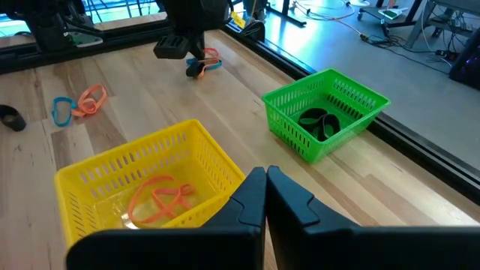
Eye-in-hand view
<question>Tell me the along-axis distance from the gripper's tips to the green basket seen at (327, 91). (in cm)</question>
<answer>about 31.6cm</answer>
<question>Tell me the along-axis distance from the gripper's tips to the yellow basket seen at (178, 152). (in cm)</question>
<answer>about 18.0cm</answer>
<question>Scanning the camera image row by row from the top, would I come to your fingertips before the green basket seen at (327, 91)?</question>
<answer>no</answer>
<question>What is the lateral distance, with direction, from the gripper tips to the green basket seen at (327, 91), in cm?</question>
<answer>right: 12.8cm</answer>
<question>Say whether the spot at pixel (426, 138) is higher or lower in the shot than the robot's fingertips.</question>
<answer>higher</answer>
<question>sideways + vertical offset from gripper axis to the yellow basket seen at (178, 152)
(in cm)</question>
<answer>left: 9.3cm, then down: 7.1cm</answer>
